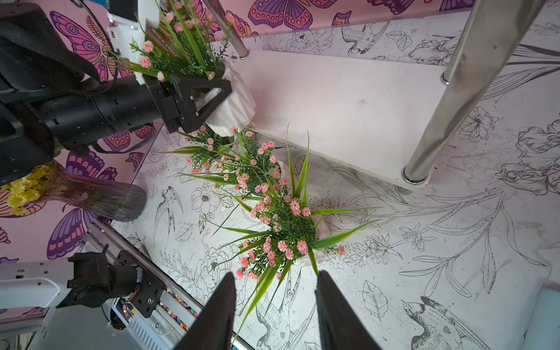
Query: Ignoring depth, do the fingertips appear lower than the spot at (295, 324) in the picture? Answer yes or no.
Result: no
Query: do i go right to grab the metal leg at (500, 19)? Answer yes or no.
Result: yes
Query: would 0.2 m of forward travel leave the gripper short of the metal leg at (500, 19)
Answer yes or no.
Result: no
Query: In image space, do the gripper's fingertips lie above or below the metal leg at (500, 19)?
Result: below
